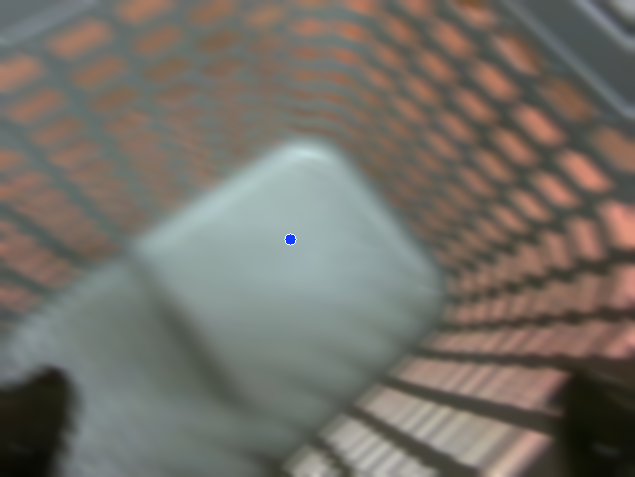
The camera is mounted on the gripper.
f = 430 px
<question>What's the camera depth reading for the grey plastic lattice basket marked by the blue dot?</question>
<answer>Approximately 39.9 cm.</answer>
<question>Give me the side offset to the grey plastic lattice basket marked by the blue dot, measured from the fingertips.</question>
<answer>1.2 cm left.</answer>
